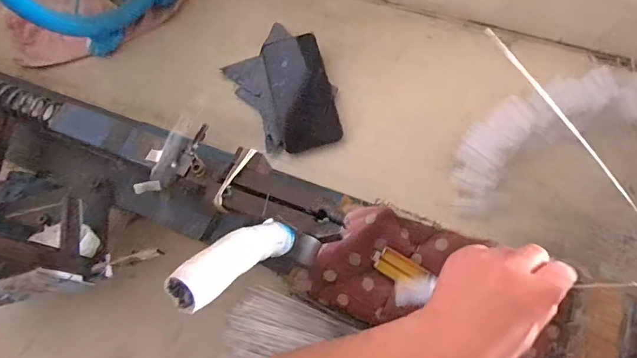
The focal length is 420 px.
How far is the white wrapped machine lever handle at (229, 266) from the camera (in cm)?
26.7
